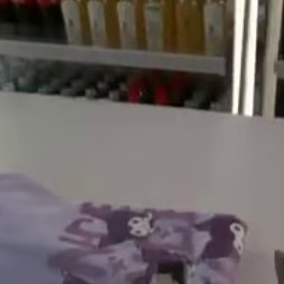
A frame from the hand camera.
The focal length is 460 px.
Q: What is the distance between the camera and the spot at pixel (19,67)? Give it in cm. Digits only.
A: 150.1
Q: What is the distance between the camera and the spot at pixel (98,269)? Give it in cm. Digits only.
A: 32.1
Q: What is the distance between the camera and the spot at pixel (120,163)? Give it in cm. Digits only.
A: 48.5
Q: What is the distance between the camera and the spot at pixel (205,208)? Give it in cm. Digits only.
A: 40.1
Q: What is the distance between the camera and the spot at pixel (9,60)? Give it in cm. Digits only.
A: 156.2
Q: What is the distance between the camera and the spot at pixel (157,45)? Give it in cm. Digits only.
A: 113.8
